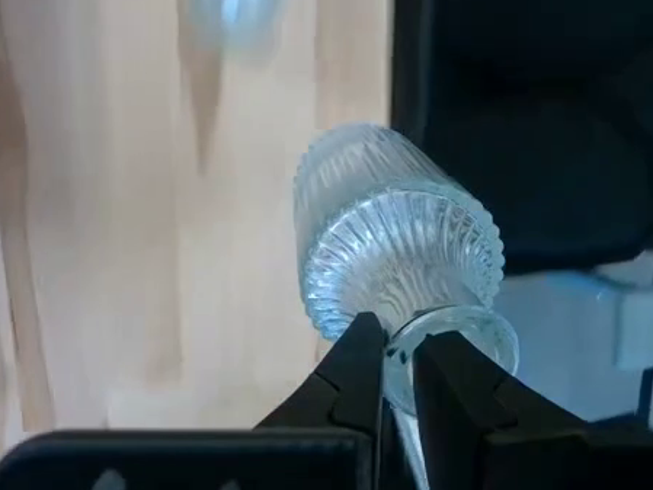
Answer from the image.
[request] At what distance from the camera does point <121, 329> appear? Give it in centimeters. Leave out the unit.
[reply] 29.0
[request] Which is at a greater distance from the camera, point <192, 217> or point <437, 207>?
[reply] point <192, 217>
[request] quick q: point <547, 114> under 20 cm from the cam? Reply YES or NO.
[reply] NO.
